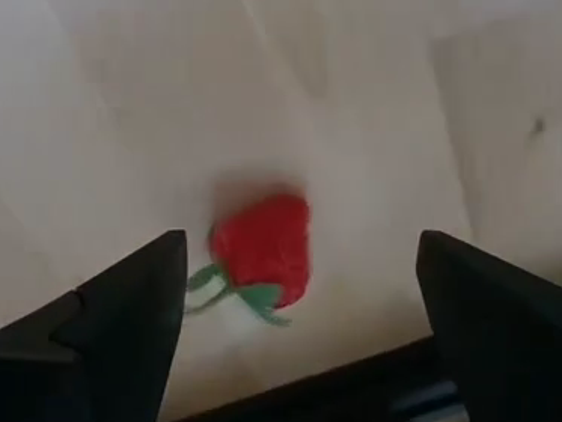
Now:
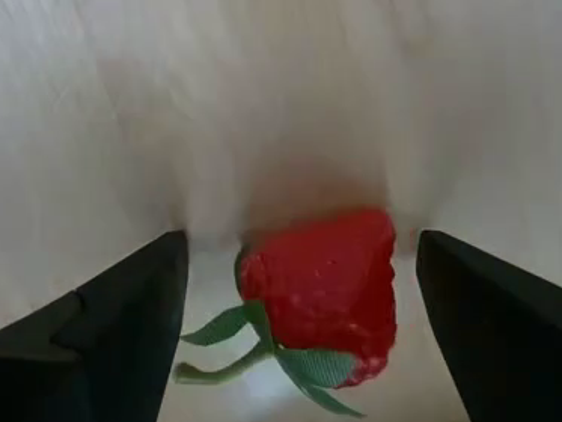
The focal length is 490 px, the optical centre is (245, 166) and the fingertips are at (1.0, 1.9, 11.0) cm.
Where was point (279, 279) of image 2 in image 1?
[235, 242]
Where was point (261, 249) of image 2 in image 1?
[224, 226]
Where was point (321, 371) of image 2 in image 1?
[264, 299]
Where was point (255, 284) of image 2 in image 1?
[221, 249]
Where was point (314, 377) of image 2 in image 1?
[259, 303]
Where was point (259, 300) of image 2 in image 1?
[224, 259]
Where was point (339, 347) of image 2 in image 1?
[271, 279]
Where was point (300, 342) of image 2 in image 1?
[250, 281]
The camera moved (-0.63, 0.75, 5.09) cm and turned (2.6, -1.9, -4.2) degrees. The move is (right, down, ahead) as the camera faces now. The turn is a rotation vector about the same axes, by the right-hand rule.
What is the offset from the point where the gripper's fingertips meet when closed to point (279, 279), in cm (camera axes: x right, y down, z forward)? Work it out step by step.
Match in image 1: (235, 242)
Lens distortion: small
With the camera's turn undone = (235, 242) rotated by (-2.6, 1.9, 4.2) degrees = (245, 265)
Parallax in x = 245 - 279 = -34 px
Pixels from centre = 245 - 245 = 0 px
Depth = (focal length * move right - pixels from centre * move ahead) / parallax = (490 * (-0.63) - 0 * 5.09) / (-34) = (-308.7 - 0) / (-34) = -308.7 / (-34) = 9.1 cm
Right of the camera = (x - centre x) * depth / focal length = (279 - 245) * 9.1 / 490 = 0.6 cm
Down from the camera = (y - centre y) * depth / focal length = (279 - 166) * 9.1 / 490 = 2.1 cm
Offset = (right, down, depth) - fingertips = (0.6, 2.1, 9.1) - (1.0, 1.9, 11.0) = (-0.4, 0.2, -1.9) cm
Between the fingers? yes
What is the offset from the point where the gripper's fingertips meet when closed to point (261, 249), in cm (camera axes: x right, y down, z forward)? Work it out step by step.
Match in image 1: (224, 226)
Lens distortion: small
With the camera's turn undone = (224, 226) rotated by (-2.6, 1.9, 4.2) degrees = (235, 248)
Parallax in x = 235 - 261 = -26 px
Pixels from centre = 235 - 245 = -10 px
Depth = (focal length * move right - pixels from centre * move ahead) / parallax = (490 * (-0.63) - (-10) * 5.09) / (-26) = (-308.7 - (-50.9)) / (-26) = -257.8 / (-26) = 9.9 cm
Right of the camera = (x - centre x) * depth / focal length = (261 - 245) * 9.9 / 490 = 0.3 cm
Down from the camera = (y - centre y) * depth / focal length = (249 - 166) * 9.9 / 490 = 1.7 cm
Offset = (right, down, depth) - fingertips = (0.3, 1.7, 9.9) - (1.0, 1.9, 11.0) = (-0.7, -0.2, -1.1) cm
Between the fingers? yes
